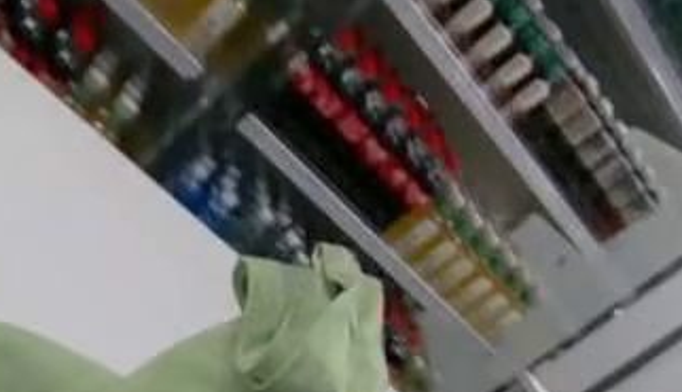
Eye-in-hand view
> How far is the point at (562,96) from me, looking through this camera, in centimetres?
149.5cm.
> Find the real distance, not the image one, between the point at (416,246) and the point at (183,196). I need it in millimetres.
526mm.
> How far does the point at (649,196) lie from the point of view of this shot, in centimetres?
164.9cm.
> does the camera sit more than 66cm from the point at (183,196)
Yes.
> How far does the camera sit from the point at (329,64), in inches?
52.7in.
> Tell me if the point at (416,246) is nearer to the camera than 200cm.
Yes.
